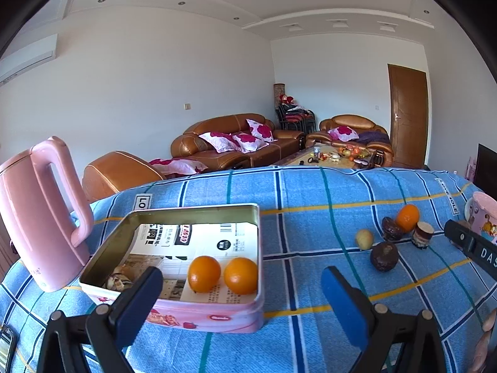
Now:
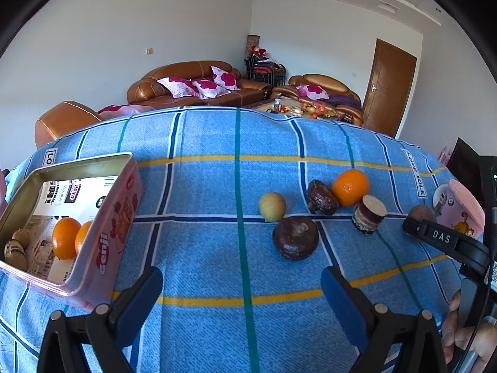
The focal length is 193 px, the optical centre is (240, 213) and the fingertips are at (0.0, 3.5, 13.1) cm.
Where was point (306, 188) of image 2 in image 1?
[378, 224]
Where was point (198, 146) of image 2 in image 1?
[301, 199]
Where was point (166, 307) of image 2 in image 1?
[316, 313]
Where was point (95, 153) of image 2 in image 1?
[202, 203]
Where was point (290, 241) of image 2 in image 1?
[383, 258]
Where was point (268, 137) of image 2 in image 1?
[348, 189]
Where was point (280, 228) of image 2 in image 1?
[375, 251]
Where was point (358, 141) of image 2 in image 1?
[405, 182]
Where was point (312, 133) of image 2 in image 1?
[375, 182]
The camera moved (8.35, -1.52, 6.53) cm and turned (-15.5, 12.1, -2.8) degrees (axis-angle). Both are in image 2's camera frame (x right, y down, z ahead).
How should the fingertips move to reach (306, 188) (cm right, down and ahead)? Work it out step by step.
Same point in image 1: (378, 224)
Lens distortion: too large to triangulate
Depth by eye ~ 21.6 cm
Right of the camera ~ 7.7 cm
Down from the camera ~ -2.9 cm
From the fingertips = (right, down, depth) - fingertips = (7.7, -2.9, 21.6) - (0.0, 3.5, 13.1) = (7.7, -6.4, 8.5) cm
Would closing now pinch that exact spot? no
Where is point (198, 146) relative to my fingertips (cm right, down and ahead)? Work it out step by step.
Same point in image 1: (301, 199)
Lens distortion: too large to triangulate
Depth by eye ~ 21.2 cm
Right of the camera ~ -4.9 cm
Down from the camera ~ -7.8 cm
From the fingertips = (right, down, depth) - fingertips = (-4.9, -7.8, 21.2) - (0.0, 3.5, 13.1) = (-4.9, -11.3, 8.1) cm
Would closing now pinch that exact spot? no
